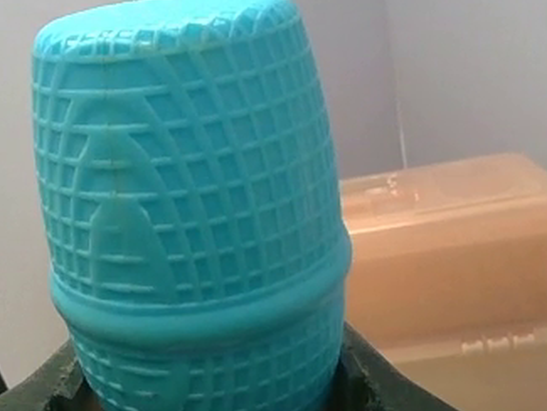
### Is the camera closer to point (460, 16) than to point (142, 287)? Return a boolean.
false

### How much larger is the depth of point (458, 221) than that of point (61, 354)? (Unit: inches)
Around 18.6 inches deeper.

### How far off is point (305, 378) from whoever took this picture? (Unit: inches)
4.1 inches, roughly.

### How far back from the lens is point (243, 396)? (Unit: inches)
It's about 3.9 inches away.

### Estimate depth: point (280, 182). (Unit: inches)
Close to 3.6 inches.

